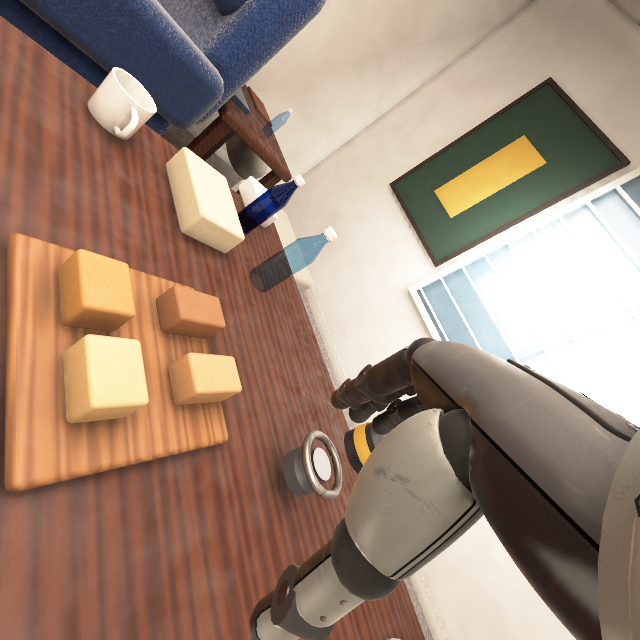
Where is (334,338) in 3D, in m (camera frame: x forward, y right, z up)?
(2.918, 0.134, -0.171)

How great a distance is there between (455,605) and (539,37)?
4.304 meters

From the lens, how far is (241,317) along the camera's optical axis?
0.693 meters

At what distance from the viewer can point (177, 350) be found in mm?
476

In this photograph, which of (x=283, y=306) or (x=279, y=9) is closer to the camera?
(x=283, y=306)

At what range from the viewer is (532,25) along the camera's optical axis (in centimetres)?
256.6

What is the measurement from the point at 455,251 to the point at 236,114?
184.1 centimetres

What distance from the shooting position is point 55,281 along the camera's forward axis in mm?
370

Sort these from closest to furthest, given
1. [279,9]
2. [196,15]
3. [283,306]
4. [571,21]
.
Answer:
[283,306]
[279,9]
[196,15]
[571,21]

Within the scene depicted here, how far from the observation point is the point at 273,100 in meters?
2.611

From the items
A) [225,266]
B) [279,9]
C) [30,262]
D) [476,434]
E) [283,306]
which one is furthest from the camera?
[279,9]

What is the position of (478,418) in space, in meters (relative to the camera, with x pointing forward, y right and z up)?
(0.066, 0.033, -0.021)

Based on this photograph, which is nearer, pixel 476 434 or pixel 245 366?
pixel 476 434

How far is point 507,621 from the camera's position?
201.8 cm

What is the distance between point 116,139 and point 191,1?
1.227m

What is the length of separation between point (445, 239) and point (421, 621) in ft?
9.071

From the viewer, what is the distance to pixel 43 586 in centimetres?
26.4

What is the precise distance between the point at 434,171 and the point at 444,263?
0.833 metres

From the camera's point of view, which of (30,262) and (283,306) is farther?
(283,306)

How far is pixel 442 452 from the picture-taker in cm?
6.8

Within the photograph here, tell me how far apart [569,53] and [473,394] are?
361.9 cm

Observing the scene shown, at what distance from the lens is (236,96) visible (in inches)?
61.52

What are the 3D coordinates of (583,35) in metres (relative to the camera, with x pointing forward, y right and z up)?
(2.381, 1.986, 2.144)
